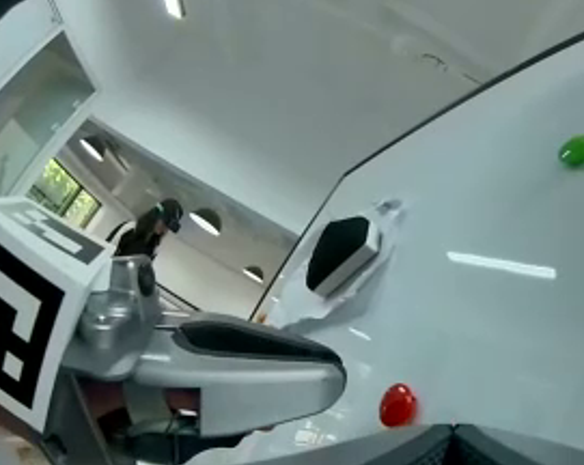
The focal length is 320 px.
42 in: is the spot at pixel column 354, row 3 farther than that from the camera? yes
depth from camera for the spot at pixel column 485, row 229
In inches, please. 8.8
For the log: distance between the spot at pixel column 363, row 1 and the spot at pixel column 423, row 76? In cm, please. 85.2
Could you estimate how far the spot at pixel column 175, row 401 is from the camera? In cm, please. 15.1
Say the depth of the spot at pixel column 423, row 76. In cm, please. 248.7
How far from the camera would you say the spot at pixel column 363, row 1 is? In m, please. 2.537
